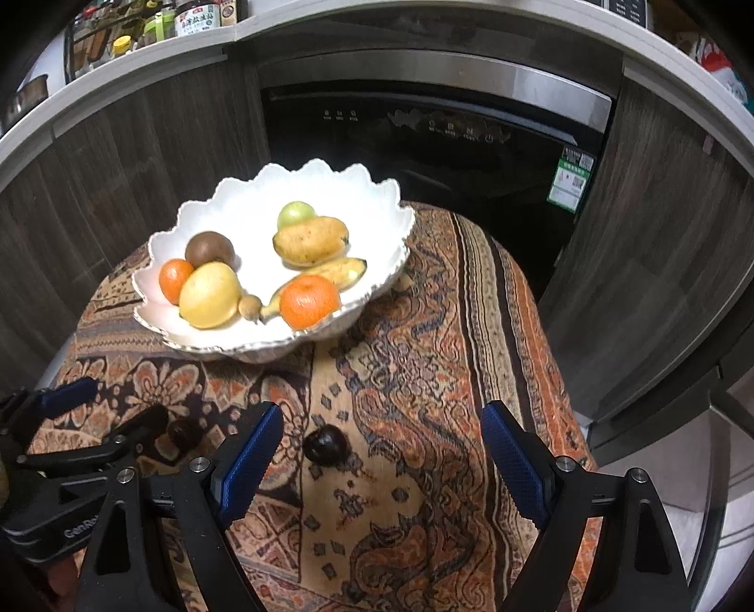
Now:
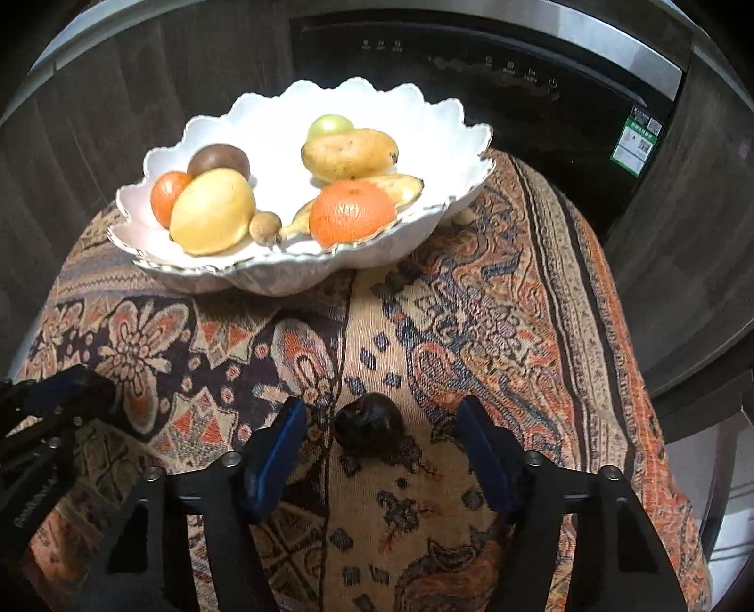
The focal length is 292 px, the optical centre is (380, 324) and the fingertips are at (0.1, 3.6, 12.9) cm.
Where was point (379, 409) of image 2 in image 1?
[330, 434]
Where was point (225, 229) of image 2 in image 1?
[221, 310]
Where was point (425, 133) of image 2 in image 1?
[370, 212]
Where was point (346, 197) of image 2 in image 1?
[302, 292]
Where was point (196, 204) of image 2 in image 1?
[198, 294]
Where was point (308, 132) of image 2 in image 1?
[278, 220]
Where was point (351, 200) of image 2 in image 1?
[306, 294]
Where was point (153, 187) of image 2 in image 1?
[160, 271]
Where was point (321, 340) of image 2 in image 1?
[294, 390]
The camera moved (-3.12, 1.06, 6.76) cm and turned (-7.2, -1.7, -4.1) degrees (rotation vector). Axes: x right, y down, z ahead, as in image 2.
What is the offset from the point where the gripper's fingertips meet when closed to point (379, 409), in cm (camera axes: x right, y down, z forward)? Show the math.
Match in image 1: (330, 434)
Lens distortion: too large to triangulate
Depth by eye ~ 11.5 cm
Right of the camera ~ -0.1 cm
Down from the camera ~ 3.5 cm
From the fingertips = (right, down, depth) - fingertips = (-0.1, 3.5, 11.5) - (0.1, 3.6, 12.9) = (-0.2, -0.1, -1.4) cm
Between the fingers? yes
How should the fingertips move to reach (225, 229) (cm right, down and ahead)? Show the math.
Match in image 1: (221, 310)
Lens distortion: too large to triangulate
Depth by eye ~ 15.8 cm
Right of the camera ~ -9.7 cm
Down from the camera ~ -6.0 cm
From the fingertips = (right, down, depth) - fingertips = (-9.7, -6.0, 15.8) - (0.1, 3.6, 12.9) = (-9.8, -9.6, 2.9) cm
Between the fingers? no
